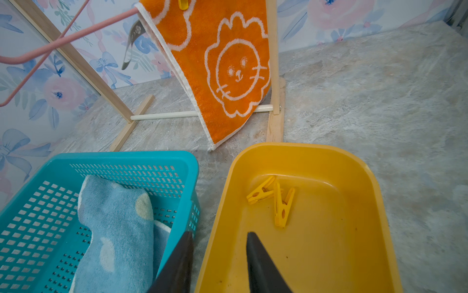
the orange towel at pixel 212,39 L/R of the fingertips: left
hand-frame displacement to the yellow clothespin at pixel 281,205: right: 80 mm; down: 84 mm; forward: 108 mm
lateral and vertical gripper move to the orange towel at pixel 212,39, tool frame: left: 19 mm; up: 112 mm
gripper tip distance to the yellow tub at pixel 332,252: 180 mm
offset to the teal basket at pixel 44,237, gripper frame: left: 343 mm; down: 196 mm; forward: 141 mm
